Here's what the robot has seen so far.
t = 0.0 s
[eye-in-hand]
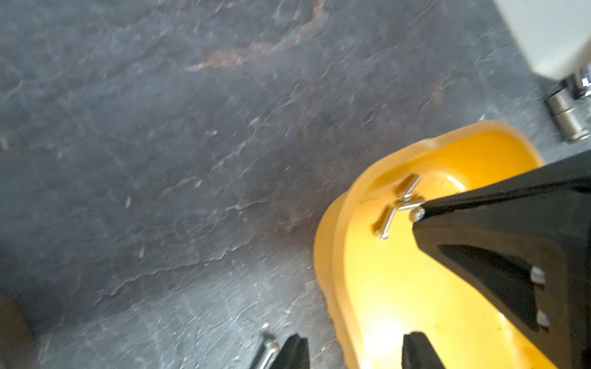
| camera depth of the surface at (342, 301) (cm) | 13 |
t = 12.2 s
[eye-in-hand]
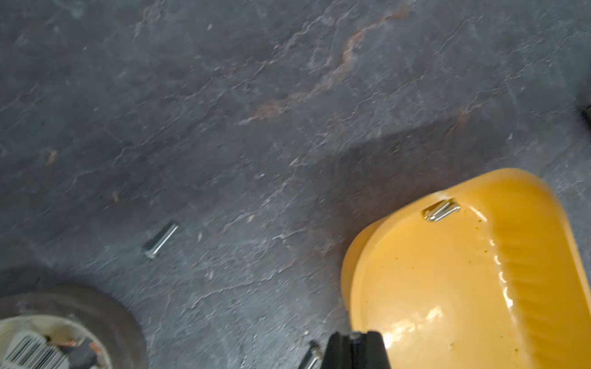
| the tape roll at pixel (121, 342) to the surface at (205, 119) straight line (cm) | 13 |
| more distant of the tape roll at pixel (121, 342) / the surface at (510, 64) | surface at (510, 64) |
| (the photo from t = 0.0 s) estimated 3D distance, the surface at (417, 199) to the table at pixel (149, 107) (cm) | 18 |
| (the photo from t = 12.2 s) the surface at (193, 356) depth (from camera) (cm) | 21 |
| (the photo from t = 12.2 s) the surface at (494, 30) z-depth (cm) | 26 |
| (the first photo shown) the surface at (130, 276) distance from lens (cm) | 17 |
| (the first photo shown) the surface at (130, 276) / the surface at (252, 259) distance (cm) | 6 |
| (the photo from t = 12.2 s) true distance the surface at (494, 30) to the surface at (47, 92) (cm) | 35 |
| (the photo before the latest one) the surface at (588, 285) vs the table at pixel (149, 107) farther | table at pixel (149, 107) |
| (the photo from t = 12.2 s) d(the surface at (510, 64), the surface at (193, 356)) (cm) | 34 |
